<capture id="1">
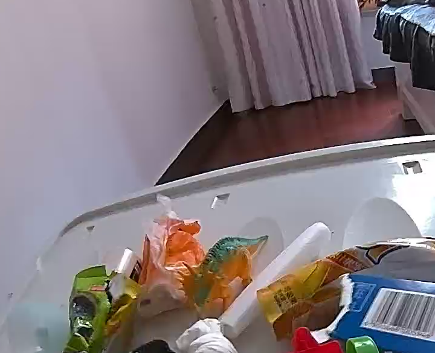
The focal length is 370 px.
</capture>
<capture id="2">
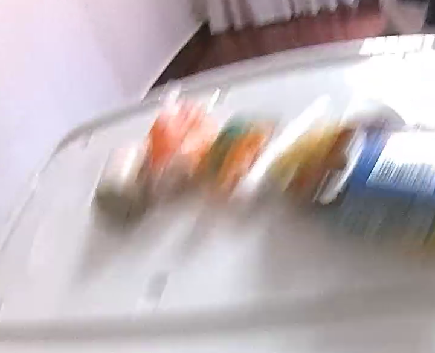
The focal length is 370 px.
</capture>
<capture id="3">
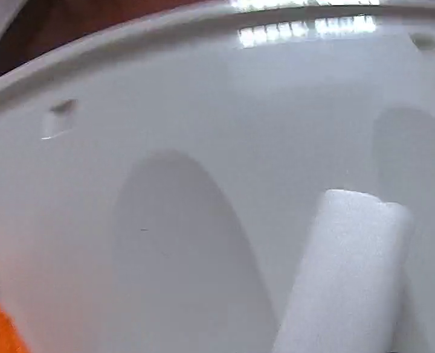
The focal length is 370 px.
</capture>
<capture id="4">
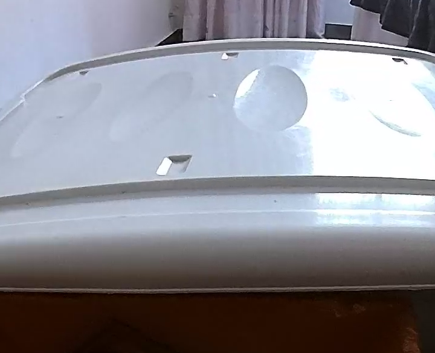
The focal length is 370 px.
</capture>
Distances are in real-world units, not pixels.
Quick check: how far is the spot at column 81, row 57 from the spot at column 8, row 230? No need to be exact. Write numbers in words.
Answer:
one thousand fifty-six millimetres
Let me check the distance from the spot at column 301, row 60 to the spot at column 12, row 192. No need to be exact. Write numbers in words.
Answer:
three hundred forty-eight millimetres
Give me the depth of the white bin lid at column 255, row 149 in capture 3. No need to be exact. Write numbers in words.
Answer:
one hundred sixty-three millimetres
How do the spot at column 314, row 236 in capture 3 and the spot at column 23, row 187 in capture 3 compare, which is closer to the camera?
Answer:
the spot at column 314, row 236 in capture 3
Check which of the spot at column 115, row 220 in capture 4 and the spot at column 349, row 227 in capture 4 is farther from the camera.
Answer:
the spot at column 115, row 220 in capture 4
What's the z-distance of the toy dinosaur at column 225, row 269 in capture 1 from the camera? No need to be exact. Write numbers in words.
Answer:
two hundred sixty-seven millimetres
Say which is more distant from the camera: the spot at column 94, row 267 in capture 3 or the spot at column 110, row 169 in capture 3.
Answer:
the spot at column 110, row 169 in capture 3
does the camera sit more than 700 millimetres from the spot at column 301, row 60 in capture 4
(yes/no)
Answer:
no
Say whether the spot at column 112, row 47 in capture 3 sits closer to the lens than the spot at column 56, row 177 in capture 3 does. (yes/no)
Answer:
no
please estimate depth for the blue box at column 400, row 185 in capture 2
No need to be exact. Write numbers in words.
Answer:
one hundred seventy-two millimetres
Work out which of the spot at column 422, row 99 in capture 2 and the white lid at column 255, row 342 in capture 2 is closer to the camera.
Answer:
the white lid at column 255, row 342 in capture 2
